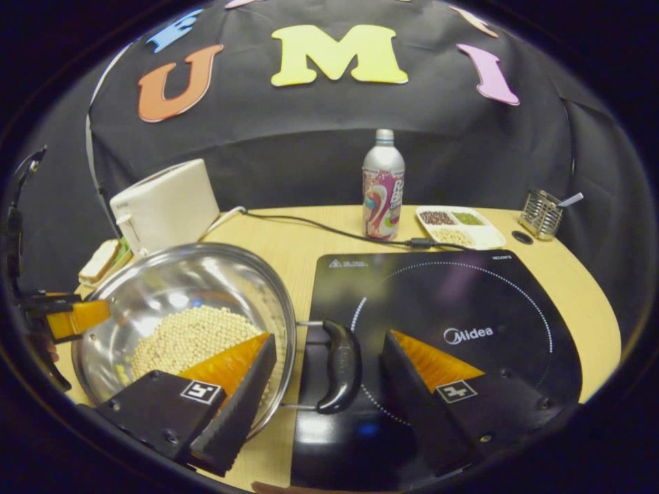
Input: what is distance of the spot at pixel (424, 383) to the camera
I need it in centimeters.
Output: About 7.7 cm.
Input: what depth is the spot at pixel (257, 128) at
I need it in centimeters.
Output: About 46.8 cm.
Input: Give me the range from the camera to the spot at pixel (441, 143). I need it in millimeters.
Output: About 486 mm.
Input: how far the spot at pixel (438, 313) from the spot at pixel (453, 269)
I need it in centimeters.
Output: About 7.5 cm.
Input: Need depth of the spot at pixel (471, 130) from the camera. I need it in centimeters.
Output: About 44.3 cm.
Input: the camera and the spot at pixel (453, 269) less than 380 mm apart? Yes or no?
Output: Yes.
